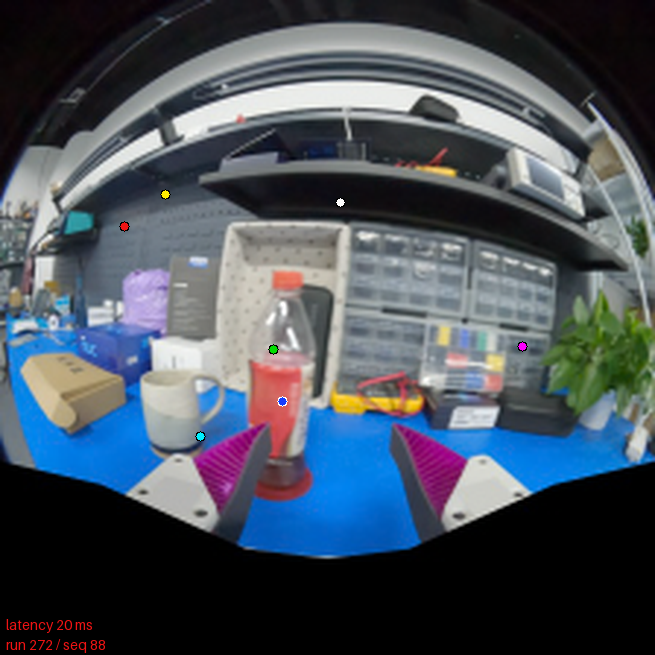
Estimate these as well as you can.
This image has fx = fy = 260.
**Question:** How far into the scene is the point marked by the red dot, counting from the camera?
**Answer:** ~33.0 inches

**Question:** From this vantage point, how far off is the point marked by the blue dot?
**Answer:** ~8.1 inches

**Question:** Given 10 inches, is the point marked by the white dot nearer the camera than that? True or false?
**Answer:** false

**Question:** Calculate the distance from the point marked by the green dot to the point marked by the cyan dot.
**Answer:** ~7.4 inches

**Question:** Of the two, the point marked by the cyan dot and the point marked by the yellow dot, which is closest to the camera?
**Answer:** the point marked by the cyan dot

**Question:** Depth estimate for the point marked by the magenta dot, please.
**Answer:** ~19.3 inches

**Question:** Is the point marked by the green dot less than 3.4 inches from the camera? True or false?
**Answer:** false

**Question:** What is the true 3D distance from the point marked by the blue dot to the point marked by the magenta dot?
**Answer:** ~23.0 inches

